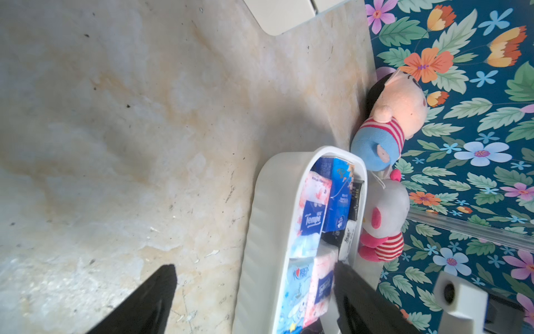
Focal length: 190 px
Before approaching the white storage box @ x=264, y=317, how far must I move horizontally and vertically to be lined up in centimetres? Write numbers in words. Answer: right by zero centimetres, down by eight centimetres
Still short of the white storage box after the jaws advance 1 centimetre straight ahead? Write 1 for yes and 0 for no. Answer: 1
